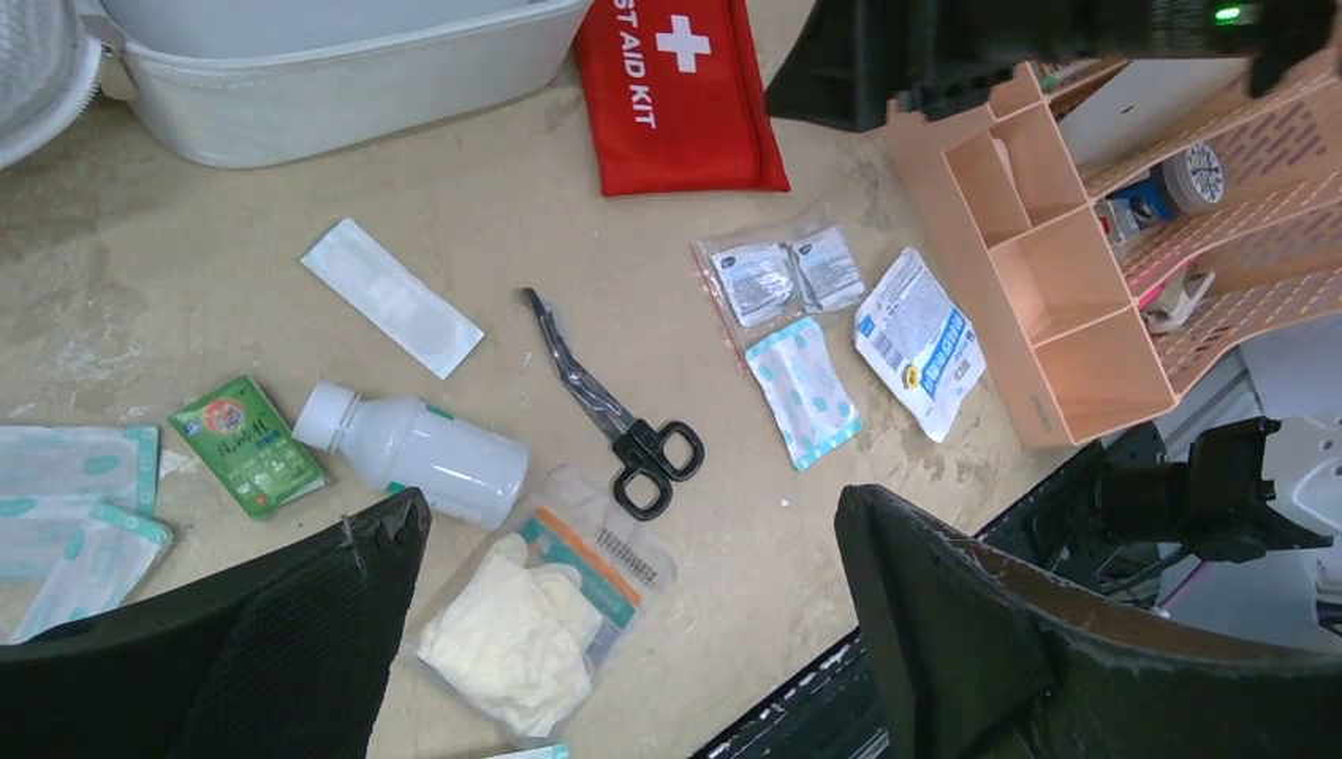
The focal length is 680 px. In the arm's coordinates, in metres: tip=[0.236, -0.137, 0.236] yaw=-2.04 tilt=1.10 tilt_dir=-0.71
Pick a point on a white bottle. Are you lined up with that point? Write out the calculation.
White bottle: at (407, 443)
Going straight down, the gripper lands at: (486, 516)
Error right in the picture: about -0.037 m
Error up in the picture: about 0.032 m
Picture right, in the arm's axes = (cos(yaw), sin(yaw)) = (cos(-2.04), sin(-2.04)) = (-0.452, -0.892)
Picture up, in the arm's axes = (-sin(yaw), cos(yaw)) = (0.892, -0.452)
Move = error right * picture right + error up * picture up = -0.037 * (-0.452, -0.892) + 0.032 * (0.892, -0.452) = (0.045, 0.019) m
Target = tip + move = (0.236, -0.137) + (0.045, 0.019) = (0.281, -0.118) m
Distance to move = sqrt(0.045^2 + 0.019^2) = 0.049 m
Lined up (within 0.02 m)? 0.049 >= 0.02, so no
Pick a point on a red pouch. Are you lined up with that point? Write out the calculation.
Red pouch: at (682, 133)
Going straight down, the gripper lands at: (486, 516)
Error right in the picture: about 0.106 m
Error up in the picture: about 0.234 m
Picture right, in the arm's axes = (cos(yaw), sin(yaw)) = (cos(-2.04), sin(-2.04)) = (-0.452, -0.892)
Picture up, in the arm's axes = (-sin(yaw), cos(yaw)) = (0.892, -0.452)
Move = error right * picture right + error up * picture up = 0.106 * (-0.452, -0.892) + 0.234 * (0.892, -0.452) = (0.161, -0.200) m
Target = tip + move = (0.236, -0.137) + (0.161, -0.200) = (0.397, -0.337) m
Distance to move = sqrt(0.161^2 + (-0.200)^2) = 0.257 m
Lined up (within 0.02 m)? 0.257 >= 0.02, so no
